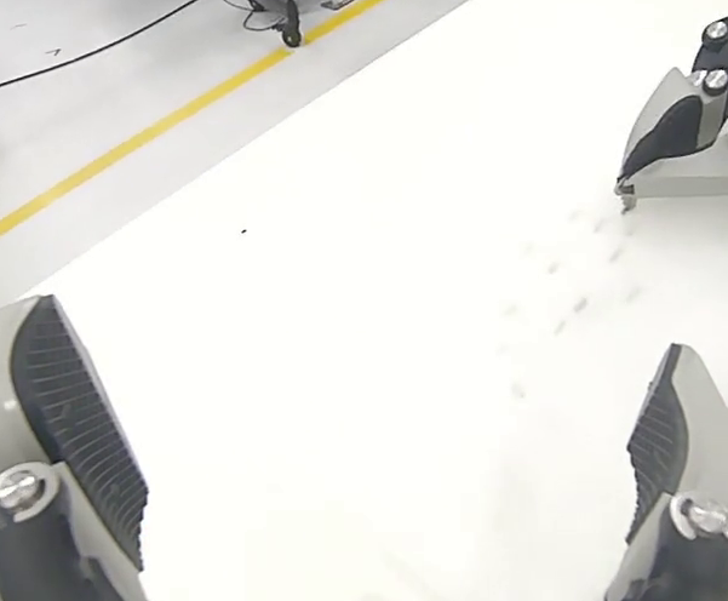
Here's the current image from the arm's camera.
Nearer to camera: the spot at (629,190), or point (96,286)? the spot at (629,190)
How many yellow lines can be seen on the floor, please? One yellow line.
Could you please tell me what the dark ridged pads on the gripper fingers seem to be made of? They seem to be made of a rubber-like material.
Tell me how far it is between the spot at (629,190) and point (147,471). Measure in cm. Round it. 28 cm
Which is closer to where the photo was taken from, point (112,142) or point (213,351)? point (213,351)
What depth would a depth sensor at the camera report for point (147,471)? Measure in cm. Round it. 31 cm
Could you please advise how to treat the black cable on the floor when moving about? Step over it, avoiding snags.
